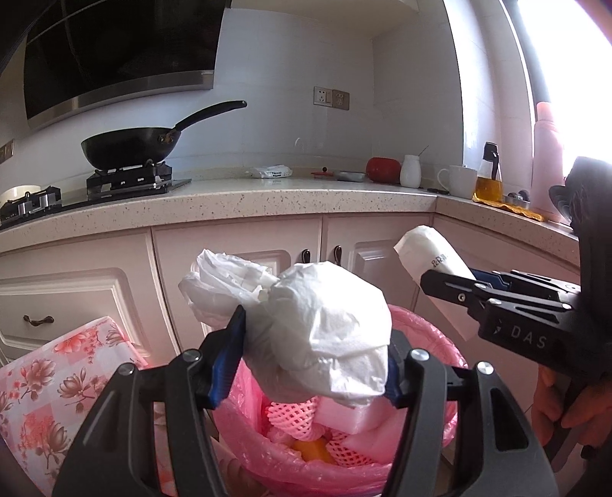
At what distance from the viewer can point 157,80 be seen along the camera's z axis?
532 mm

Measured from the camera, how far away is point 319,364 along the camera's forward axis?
70 millimetres

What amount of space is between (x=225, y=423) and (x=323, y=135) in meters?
1.02

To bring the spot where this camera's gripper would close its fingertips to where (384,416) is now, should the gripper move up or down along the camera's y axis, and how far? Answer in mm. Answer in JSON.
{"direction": "down", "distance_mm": 159}

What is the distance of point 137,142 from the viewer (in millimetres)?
400

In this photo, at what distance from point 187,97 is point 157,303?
77.2cm

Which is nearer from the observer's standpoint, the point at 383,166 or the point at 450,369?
the point at 450,369

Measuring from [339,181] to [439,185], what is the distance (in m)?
0.33

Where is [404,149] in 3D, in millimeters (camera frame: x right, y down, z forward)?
(401, -412, 831)

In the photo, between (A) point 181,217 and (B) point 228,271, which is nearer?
(B) point 228,271

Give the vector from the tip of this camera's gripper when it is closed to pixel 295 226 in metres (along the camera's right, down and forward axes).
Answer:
(-0.016, -0.077, 0.266)

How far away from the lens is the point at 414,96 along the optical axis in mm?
707

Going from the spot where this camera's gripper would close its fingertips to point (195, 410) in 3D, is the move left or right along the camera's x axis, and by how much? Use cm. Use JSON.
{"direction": "left", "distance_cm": 3.1}

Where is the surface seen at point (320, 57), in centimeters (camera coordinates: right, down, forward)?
(6.8, -86.4, 78.5)

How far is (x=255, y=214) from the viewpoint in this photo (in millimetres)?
341

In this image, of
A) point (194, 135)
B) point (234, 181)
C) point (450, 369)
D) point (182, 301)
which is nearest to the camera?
point (450, 369)

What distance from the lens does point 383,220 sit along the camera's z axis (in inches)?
18.02

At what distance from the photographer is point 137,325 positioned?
0.35 m

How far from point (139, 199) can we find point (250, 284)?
28.9 centimetres

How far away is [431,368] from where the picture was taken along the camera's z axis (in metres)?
0.07

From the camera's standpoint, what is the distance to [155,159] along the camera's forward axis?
1.562 feet

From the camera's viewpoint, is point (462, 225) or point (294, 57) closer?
point (462, 225)

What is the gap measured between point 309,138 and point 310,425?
961mm

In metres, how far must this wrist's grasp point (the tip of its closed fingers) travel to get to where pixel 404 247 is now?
0.09

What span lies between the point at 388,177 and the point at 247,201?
0.62 meters

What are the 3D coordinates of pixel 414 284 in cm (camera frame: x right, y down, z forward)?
(29.4, 8.8, 58.1)

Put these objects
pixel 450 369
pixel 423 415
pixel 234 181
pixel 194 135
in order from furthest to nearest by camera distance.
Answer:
pixel 194 135
pixel 234 181
pixel 450 369
pixel 423 415
